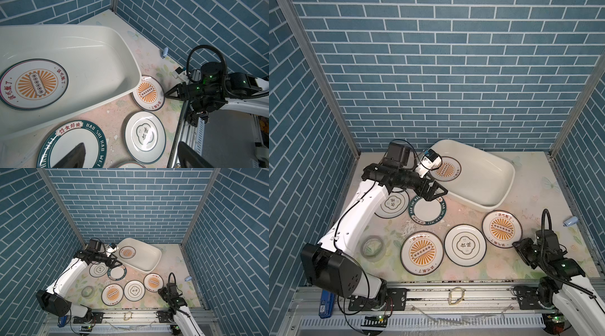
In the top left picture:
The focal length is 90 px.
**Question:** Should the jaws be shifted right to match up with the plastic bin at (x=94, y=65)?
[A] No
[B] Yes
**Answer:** A

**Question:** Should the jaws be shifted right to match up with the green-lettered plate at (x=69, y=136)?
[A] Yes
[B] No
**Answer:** B

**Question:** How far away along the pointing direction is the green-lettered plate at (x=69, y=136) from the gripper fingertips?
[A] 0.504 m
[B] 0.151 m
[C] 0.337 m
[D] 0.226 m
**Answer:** B

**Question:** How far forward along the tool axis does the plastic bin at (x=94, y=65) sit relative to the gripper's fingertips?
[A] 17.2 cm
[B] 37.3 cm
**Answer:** B

